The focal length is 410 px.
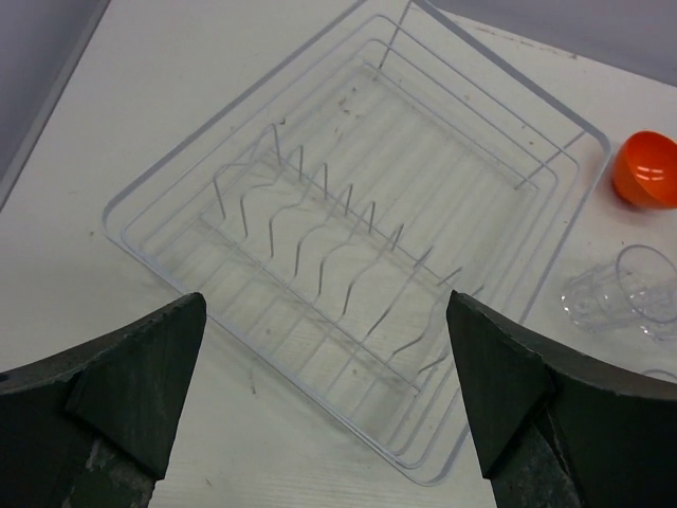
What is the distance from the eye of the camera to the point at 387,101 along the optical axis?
0.53 metres

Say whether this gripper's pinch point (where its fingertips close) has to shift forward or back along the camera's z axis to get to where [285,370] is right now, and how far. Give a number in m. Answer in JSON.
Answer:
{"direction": "forward", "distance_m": 0.236}

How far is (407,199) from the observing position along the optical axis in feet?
1.60

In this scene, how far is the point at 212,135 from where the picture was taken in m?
0.46

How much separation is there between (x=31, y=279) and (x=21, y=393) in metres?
0.38

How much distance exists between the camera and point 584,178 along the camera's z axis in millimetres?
564

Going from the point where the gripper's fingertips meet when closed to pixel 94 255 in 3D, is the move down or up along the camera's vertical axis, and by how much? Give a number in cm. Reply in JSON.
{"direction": "up", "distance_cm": 2.6}

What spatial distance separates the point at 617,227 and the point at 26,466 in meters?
0.64

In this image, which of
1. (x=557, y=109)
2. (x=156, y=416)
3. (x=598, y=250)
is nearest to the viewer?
(x=156, y=416)

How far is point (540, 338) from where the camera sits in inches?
4.03

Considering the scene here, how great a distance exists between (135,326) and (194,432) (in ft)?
0.93

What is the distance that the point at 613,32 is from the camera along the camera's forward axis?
0.64 m

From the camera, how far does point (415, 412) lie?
40.2cm

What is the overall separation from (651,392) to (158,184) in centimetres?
44.5

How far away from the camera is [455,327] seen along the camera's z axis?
14.4 cm

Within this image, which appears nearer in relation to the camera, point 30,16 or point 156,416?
point 156,416

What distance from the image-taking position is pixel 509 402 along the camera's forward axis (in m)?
0.10

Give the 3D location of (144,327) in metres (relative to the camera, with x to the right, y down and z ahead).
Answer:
(-0.054, 0.019, 0.110)

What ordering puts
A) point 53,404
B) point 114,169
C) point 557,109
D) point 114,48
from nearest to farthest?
point 53,404 → point 114,169 → point 114,48 → point 557,109

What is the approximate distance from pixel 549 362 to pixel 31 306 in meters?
0.42

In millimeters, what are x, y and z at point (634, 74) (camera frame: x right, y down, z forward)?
(477, -301, 672)

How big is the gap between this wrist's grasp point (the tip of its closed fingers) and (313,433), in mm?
264

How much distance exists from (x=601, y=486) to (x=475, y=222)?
0.45m

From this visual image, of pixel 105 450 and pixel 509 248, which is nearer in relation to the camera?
pixel 105 450

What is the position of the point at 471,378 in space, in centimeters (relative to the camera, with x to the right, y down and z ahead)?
(3.9, 3.7, 12.6)

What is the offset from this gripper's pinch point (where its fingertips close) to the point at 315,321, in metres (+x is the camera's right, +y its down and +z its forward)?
(-0.021, 0.039, 0.263)

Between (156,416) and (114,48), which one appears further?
(114,48)
